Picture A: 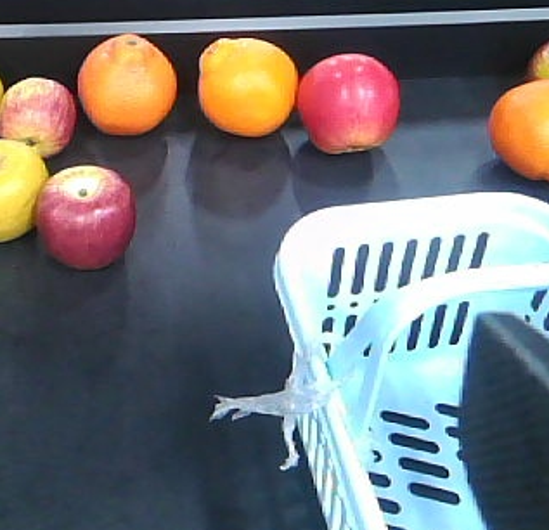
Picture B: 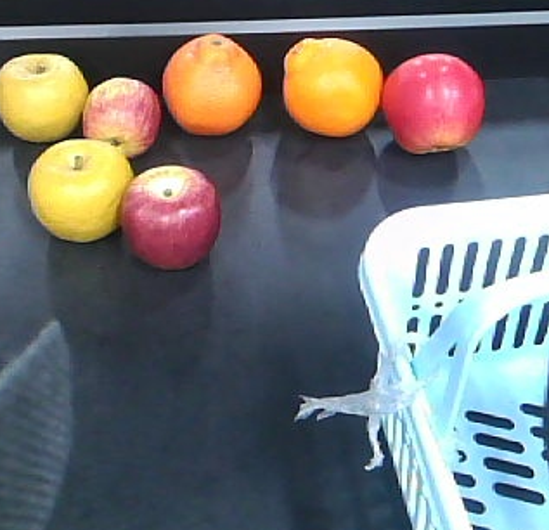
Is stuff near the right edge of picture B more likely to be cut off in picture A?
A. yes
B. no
B.
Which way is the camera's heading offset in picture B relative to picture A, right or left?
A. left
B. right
A.
